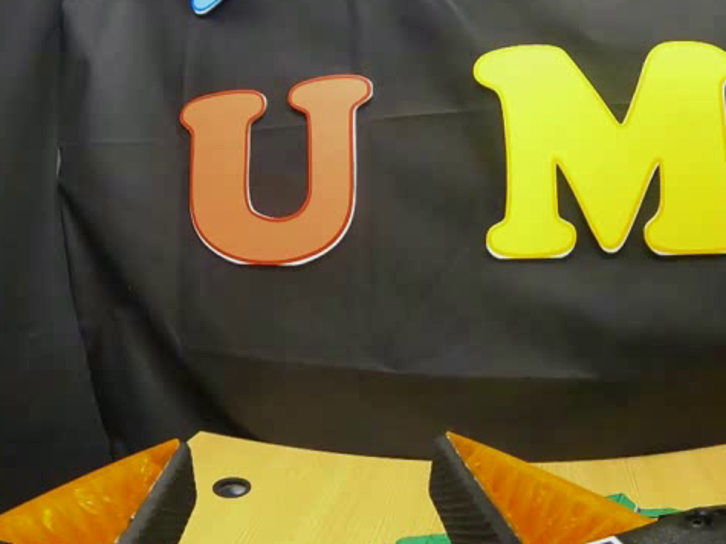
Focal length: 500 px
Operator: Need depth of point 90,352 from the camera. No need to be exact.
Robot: The camera sees point 90,352 at a depth of 76 centimetres.
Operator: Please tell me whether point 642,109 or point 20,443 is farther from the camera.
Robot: Between point 642,109 and point 20,443, the more distant from the lens is point 20,443.
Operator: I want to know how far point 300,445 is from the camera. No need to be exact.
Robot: Point 300,445 lies at roughly 71 centimetres from the camera.
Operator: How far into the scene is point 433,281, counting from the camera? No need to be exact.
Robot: The range from the camera to point 433,281 is 62 centimetres.
